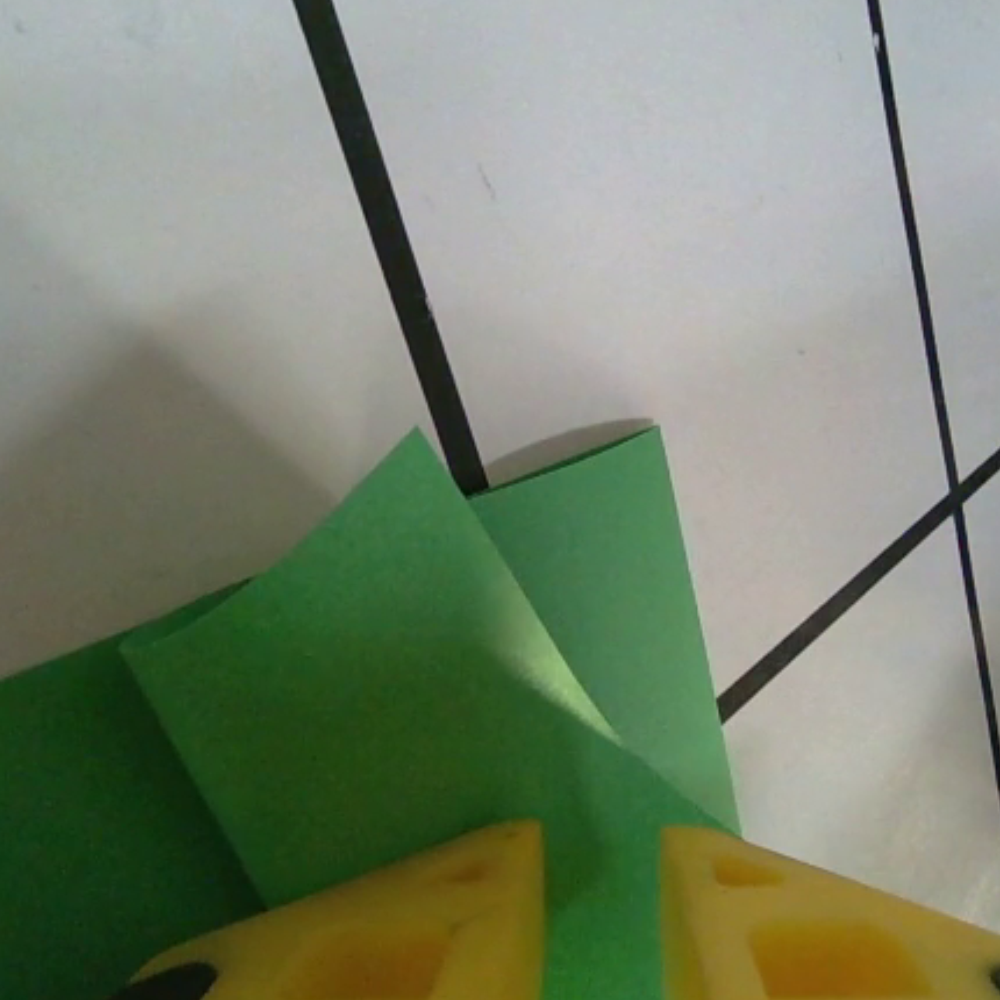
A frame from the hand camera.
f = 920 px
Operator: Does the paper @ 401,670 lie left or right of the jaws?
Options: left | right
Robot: left
